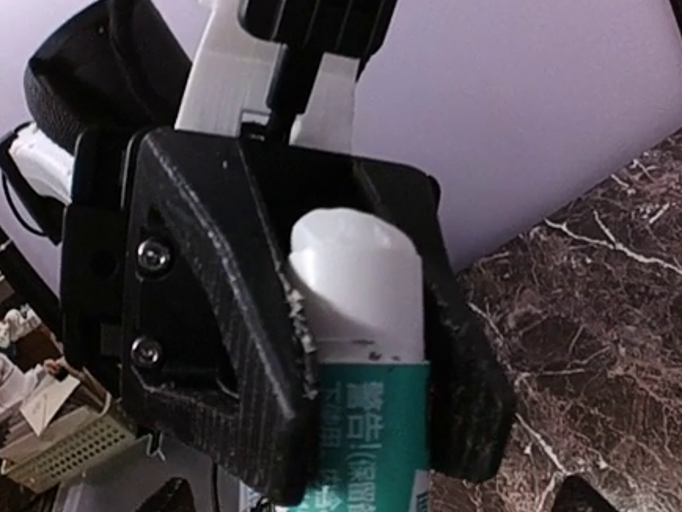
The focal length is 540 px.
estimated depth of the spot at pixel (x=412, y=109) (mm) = 643
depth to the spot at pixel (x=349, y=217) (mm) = 79
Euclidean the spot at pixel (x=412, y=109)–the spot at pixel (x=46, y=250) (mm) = 520
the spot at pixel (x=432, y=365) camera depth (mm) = 82
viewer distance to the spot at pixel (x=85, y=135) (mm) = 120
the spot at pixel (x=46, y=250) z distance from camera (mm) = 661
